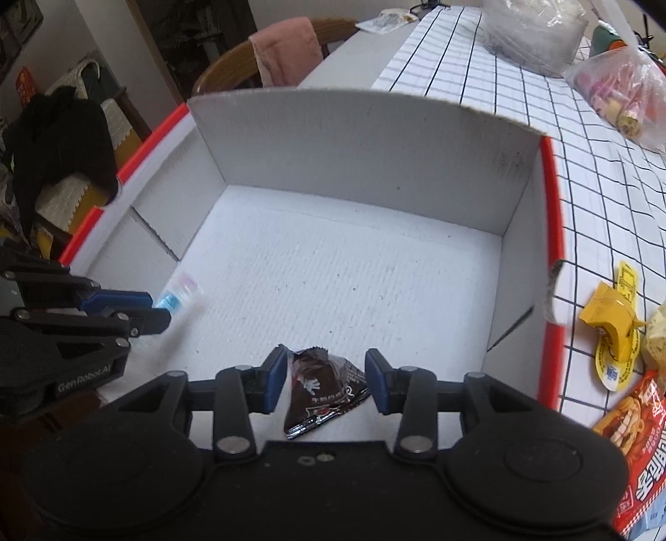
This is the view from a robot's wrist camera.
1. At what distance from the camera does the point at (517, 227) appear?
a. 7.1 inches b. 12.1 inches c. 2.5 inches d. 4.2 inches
a. 7.1 inches
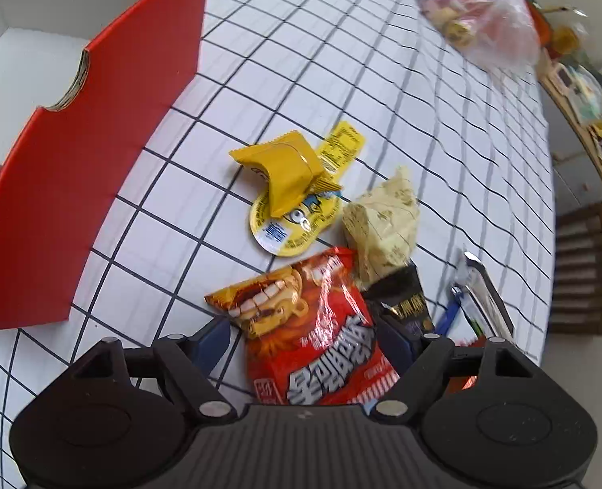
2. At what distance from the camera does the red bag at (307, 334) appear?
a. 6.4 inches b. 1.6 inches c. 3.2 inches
a. 6.4 inches
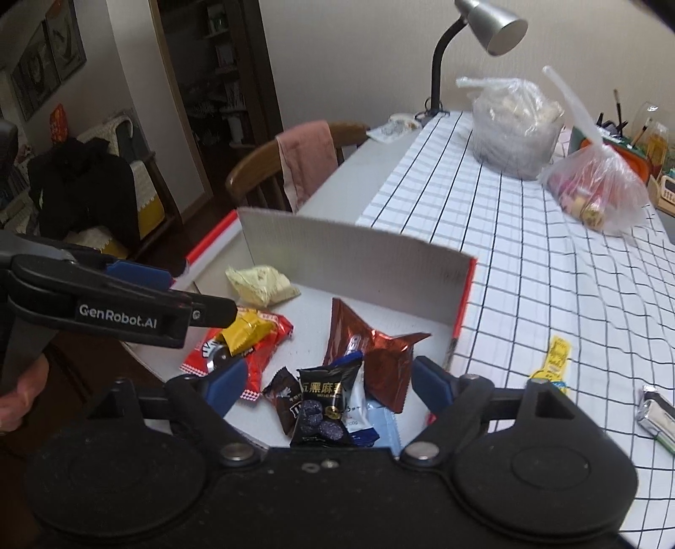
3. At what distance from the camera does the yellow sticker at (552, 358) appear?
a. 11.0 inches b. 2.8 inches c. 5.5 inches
a. 11.0 inches
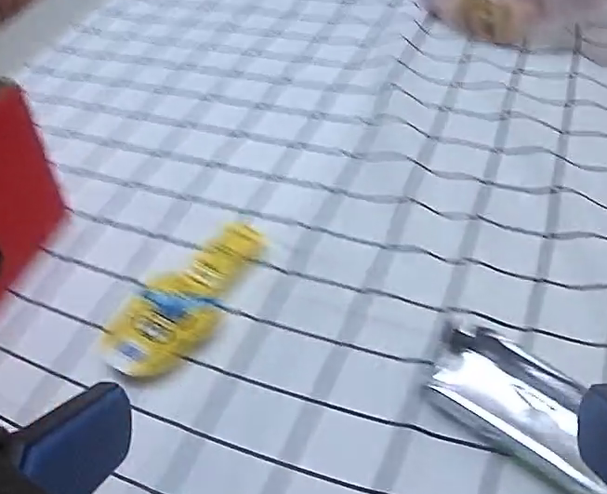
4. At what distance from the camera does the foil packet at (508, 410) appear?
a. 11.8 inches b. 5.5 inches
a. 11.8 inches
